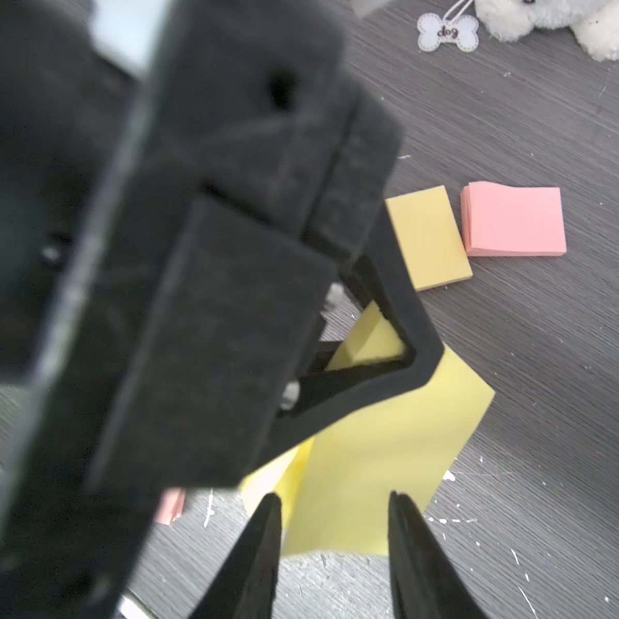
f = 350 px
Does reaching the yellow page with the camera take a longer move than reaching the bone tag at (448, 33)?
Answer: No
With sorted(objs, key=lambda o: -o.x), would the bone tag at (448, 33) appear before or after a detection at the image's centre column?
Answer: Before
